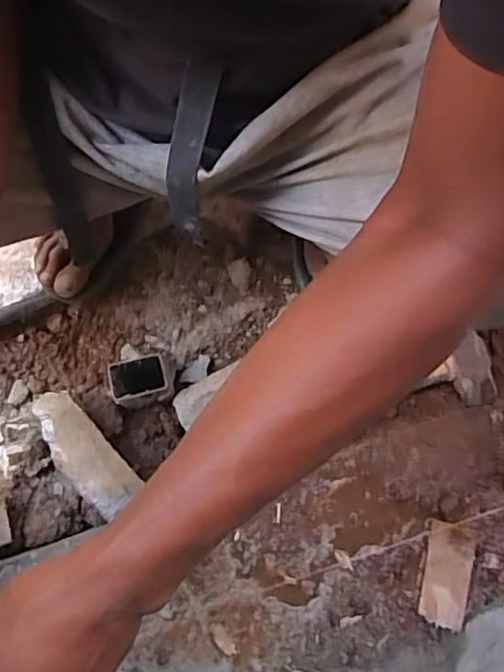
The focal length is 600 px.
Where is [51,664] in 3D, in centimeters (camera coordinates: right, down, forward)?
(-10.3, 16.7, 31.7)

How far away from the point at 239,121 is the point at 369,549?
1.443 ft

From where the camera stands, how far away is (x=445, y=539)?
0.62 metres

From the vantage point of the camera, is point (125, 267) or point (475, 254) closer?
point (475, 254)

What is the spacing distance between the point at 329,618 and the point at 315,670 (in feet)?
0.15

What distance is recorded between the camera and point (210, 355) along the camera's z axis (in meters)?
0.73

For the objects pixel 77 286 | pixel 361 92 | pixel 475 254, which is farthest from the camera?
pixel 77 286

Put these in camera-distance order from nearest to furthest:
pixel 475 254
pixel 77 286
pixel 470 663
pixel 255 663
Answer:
pixel 475 254, pixel 470 663, pixel 255 663, pixel 77 286

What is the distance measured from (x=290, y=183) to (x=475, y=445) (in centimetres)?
35.7

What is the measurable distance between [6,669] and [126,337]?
41.4 centimetres

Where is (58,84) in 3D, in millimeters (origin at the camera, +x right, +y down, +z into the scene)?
(-135, -176, 401)

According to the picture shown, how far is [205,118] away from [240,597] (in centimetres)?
45.8

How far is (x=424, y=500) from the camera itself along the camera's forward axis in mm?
639

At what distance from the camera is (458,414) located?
656mm

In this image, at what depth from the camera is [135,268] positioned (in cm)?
71.4

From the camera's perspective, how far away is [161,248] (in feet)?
2.35

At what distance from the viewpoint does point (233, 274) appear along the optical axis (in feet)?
2.32

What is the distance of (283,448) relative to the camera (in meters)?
0.30

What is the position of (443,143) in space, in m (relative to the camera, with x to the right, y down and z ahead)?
(0.078, -0.080, 0.247)

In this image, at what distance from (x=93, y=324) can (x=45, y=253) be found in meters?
0.10

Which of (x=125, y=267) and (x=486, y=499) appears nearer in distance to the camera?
(x=486, y=499)

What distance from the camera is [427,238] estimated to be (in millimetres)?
262

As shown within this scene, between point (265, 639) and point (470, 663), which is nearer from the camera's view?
point (470, 663)
